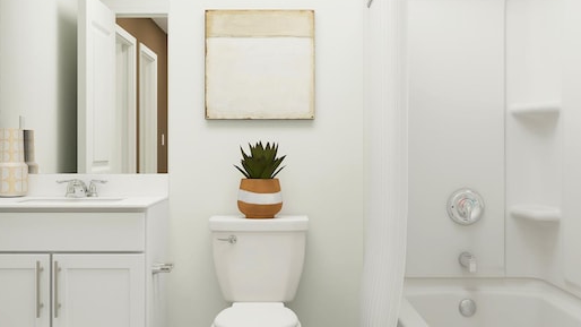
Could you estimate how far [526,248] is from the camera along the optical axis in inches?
98.7

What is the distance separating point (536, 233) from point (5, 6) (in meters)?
2.56

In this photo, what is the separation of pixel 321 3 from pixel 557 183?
128 centimetres

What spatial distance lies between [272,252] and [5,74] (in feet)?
4.74

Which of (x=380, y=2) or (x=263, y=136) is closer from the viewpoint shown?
(x=380, y=2)

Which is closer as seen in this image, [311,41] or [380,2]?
[380,2]

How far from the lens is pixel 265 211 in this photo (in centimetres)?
238

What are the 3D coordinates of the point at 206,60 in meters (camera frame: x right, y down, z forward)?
(-0.38, -0.46, 2.52)

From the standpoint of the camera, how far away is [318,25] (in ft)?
8.36

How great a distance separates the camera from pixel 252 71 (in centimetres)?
254

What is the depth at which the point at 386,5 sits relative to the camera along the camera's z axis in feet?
6.20

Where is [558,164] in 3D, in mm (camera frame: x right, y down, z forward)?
(1124, 4, 2394)

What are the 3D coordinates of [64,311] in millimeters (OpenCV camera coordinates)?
(-839, 550, 2107)

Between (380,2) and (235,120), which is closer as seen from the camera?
(380,2)

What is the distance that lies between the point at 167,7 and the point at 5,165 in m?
0.99

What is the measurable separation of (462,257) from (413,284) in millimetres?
246

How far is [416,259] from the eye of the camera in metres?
2.53

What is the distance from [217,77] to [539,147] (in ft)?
4.74

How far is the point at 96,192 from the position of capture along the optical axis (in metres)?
2.51

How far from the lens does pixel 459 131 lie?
98.9 inches

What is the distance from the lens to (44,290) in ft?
6.92
